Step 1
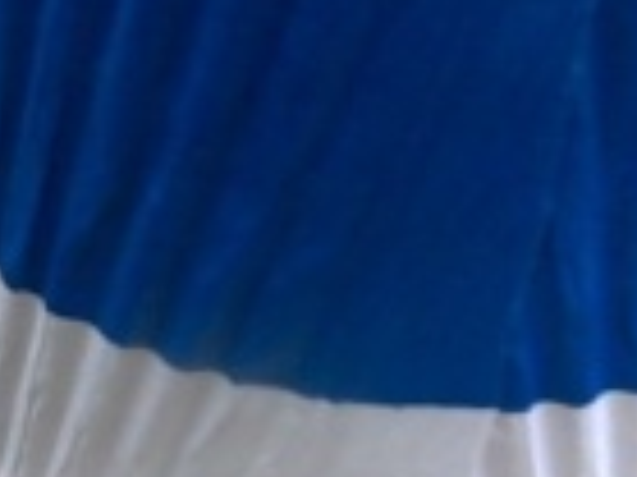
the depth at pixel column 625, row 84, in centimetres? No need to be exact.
~5 cm.

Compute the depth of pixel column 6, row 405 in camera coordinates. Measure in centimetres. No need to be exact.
~6 cm.

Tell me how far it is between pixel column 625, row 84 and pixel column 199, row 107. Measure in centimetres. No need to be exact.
~2 cm.

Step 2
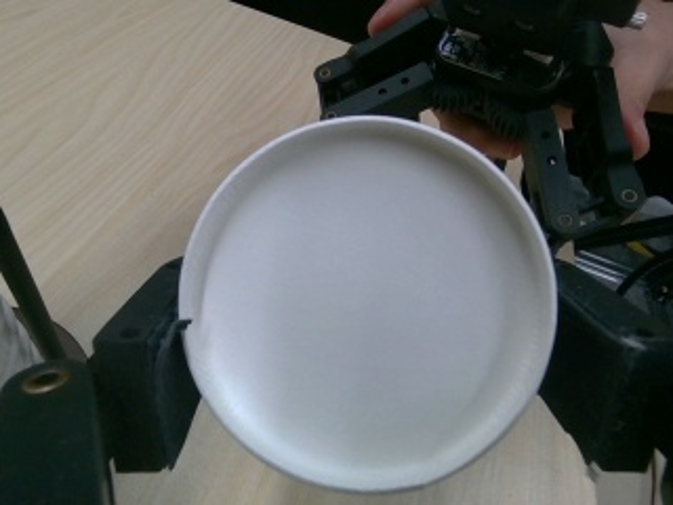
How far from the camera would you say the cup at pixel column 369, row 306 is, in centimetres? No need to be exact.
~8 cm.

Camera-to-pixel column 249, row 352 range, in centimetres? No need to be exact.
~8 cm.

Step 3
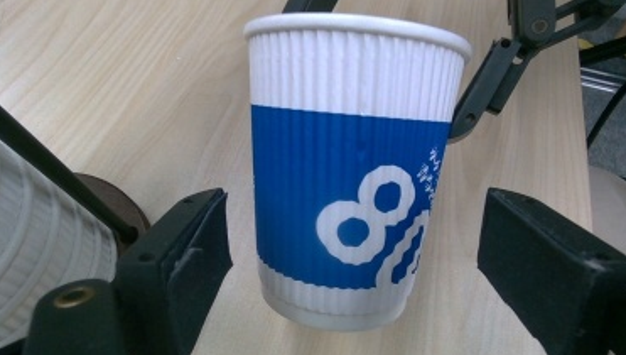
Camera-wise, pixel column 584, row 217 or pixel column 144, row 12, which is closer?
Pixel column 584, row 217.

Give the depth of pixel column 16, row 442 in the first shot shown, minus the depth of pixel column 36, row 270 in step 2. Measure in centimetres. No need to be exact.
-17 cm.

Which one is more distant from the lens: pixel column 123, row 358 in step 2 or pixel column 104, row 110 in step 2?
Pixel column 104, row 110 in step 2.

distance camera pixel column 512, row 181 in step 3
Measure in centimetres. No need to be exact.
~22 cm.

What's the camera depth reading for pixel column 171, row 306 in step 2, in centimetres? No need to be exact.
~8 cm.

